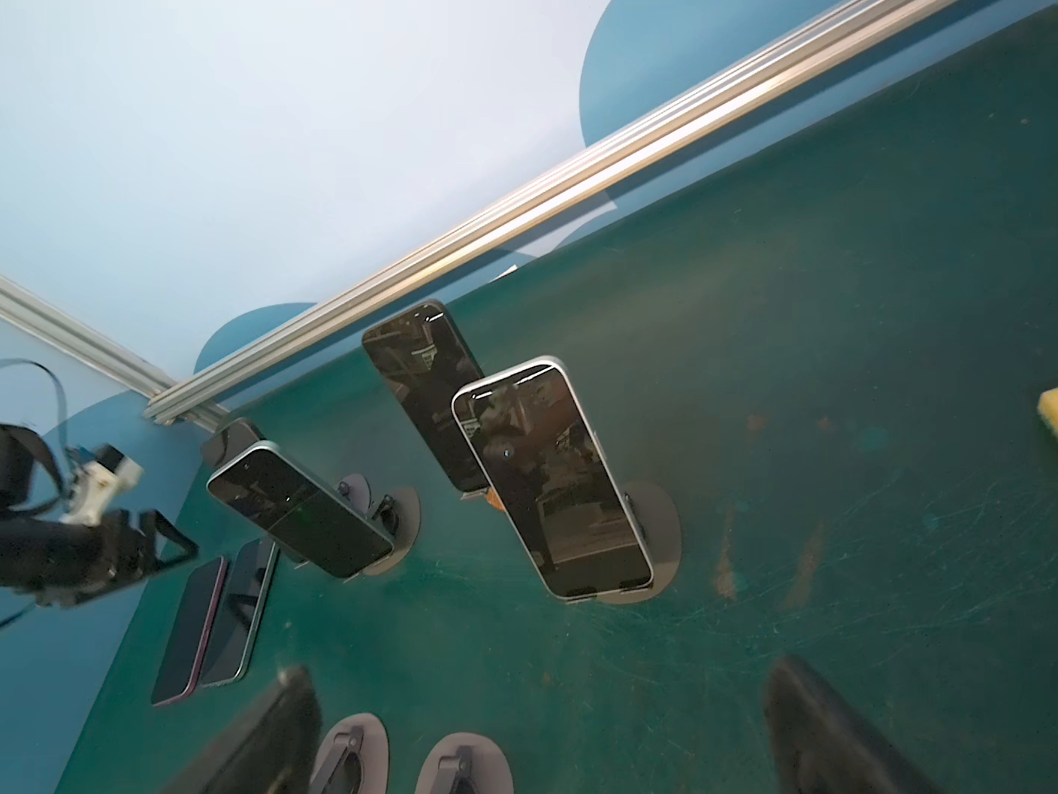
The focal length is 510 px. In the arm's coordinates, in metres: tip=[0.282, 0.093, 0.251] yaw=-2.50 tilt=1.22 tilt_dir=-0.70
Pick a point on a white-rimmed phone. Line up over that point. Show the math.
White-rimmed phone: at (556, 478)
Spot straight below the gripper: (780, 784)
Gap right in the picture ≈ -0.060 m
Gap up in the picture ≈ 0.128 m
Picture right, in the arm's axes = (cos(yaw), sin(yaw)) = (cos(-2.50), sin(-2.50)) = (-0.801, -0.598)
Picture up, in the arm's axes = (-sin(yaw), cos(yaw)) = (0.598, -0.801)
Move = gap right × picture right + gap up × picture up = -0.060 × (-0.801, -0.598) + 0.128 × (0.598, -0.801) = (0.125, -0.067) m
Goal = tip + move = (0.282, 0.093) + (0.125, -0.067) = (0.407, 0.026) m
Length of the move = √(0.125² + (-0.067)²) = 0.142 m
Lined up before the move (within 0.02 m)? 0.142 ≥ 0.02, so no
